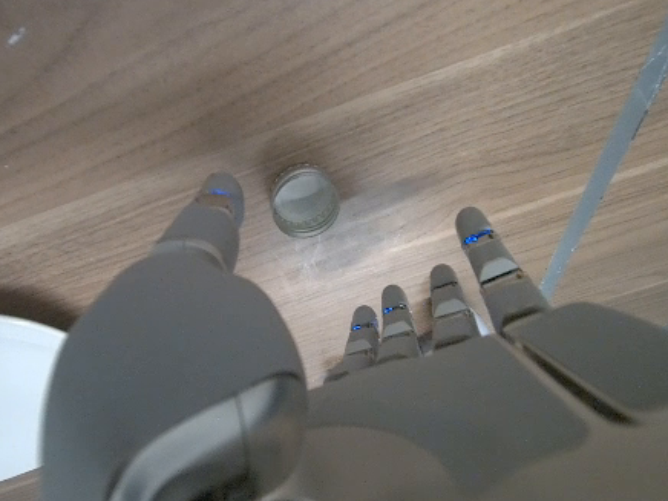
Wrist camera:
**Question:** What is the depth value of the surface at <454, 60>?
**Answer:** The surface at <454, 60> sits about 0.186 metres away.

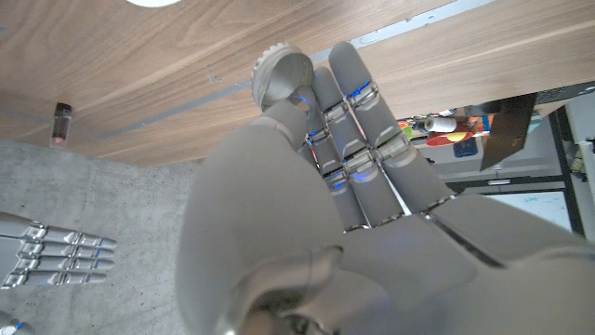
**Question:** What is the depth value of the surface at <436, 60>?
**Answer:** The surface at <436, 60> sits about 0.290 metres away.

